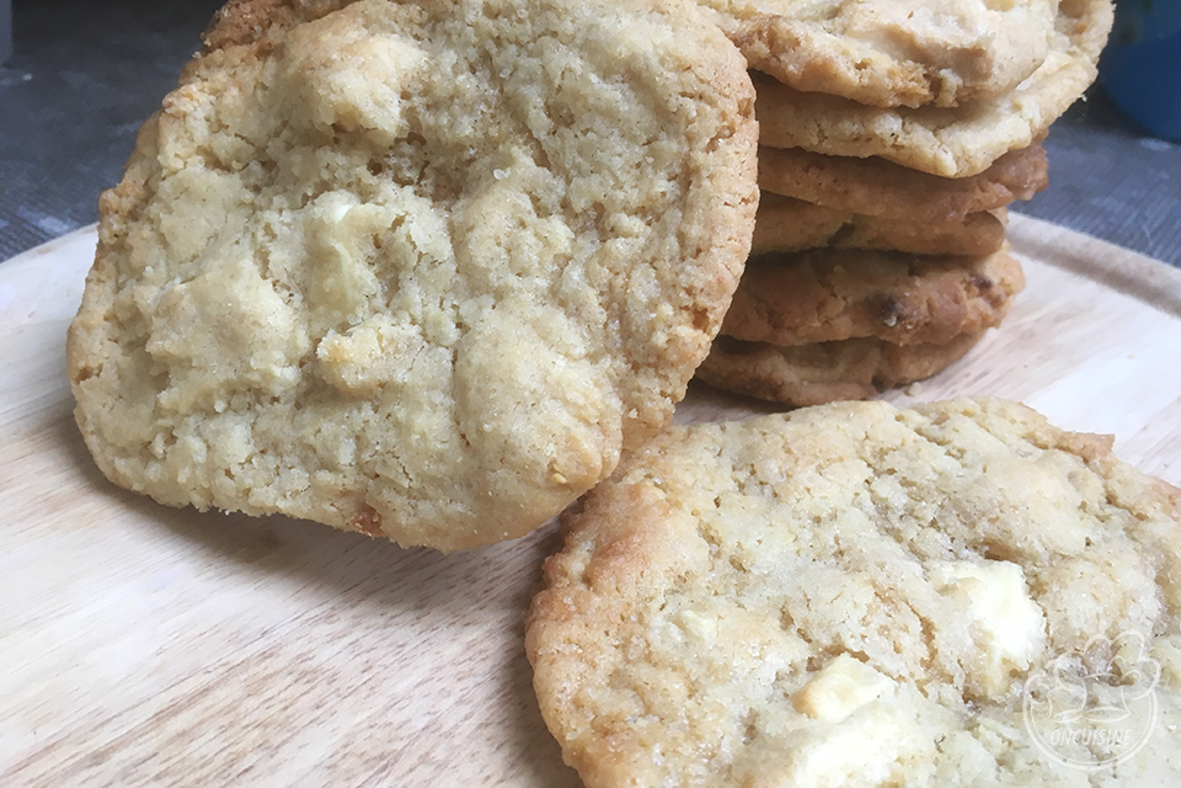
Distance between the white chocolate chunk at (839, 690) and the cookie at (870, 296) please
Answer in cm.
~8.8 centimeters
Is the camera more than 7.4 centimeters away from the white chocolate chunk at (839, 690)? (yes/no)
Yes.
Tell me how far into the scene point (556, 15) sits, measured from the camera. Answer in cm.
Depth: 19.1 centimeters.
What is the distance between the camera and the cookie at (870, 296), in cm?
Maybe 23.6 centimeters.
What's the distance between point (401, 184) and point (493, 234), in cm?
About 2.1 centimeters.
I'm wondering how far point (556, 15) is from point (632, 307). Answer in cm.
Roughly 4.5 centimeters in a straight line.
Please tell me the depth of point (493, 234) as seen from the camera. Answer in cm.
About 18.8 centimeters.
